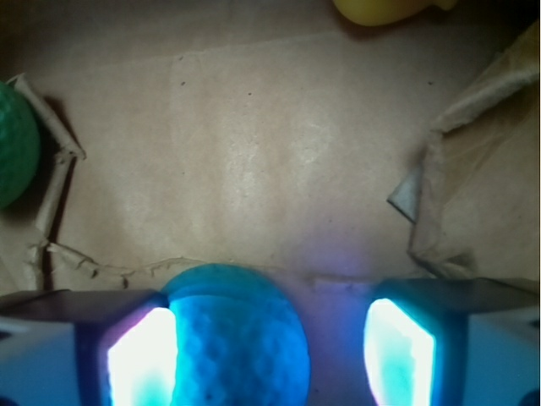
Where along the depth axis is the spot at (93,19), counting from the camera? 3 in
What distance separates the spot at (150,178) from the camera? 3 in
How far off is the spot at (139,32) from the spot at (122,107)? 1 in
